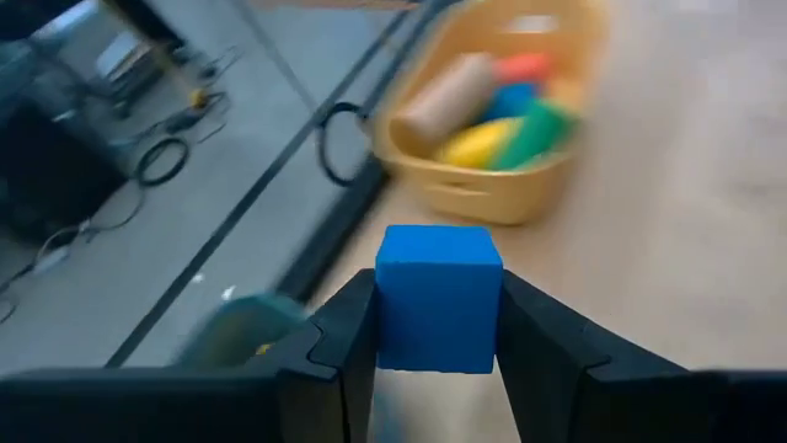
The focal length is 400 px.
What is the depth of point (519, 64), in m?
0.272
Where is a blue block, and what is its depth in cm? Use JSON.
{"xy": [438, 272], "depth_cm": 9.3}
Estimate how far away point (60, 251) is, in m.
1.657
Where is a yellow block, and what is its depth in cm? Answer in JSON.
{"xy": [469, 151], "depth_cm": 23.6}
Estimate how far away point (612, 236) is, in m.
0.217
